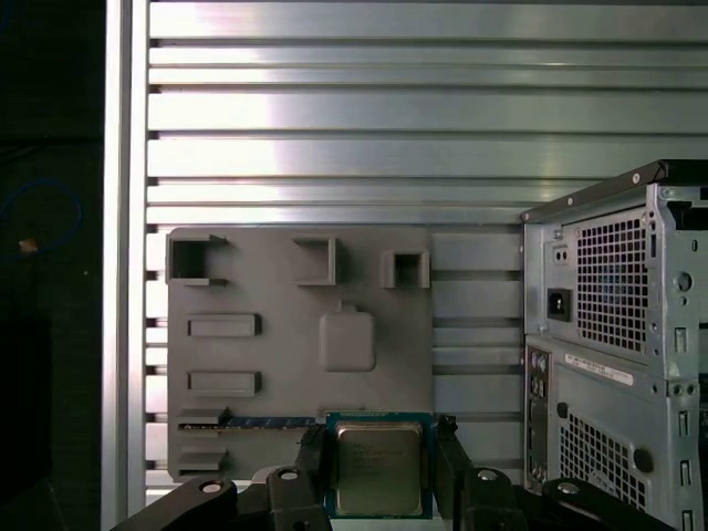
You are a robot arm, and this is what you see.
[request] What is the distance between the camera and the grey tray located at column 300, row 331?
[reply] 14.3 inches from the camera.
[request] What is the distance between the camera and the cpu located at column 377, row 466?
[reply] 5.7 inches from the camera.
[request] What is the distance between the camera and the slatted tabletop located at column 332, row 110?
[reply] 14.7 inches from the camera.
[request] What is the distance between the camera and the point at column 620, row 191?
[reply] 9.1 inches from the camera.
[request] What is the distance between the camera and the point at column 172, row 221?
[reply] 14.6 inches from the camera.
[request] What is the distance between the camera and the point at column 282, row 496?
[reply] 3.7 inches from the camera.
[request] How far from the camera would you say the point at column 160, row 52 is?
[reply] I'd estimate 14.7 inches.
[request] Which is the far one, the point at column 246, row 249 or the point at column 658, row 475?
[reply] The point at column 246, row 249, it's more distant.
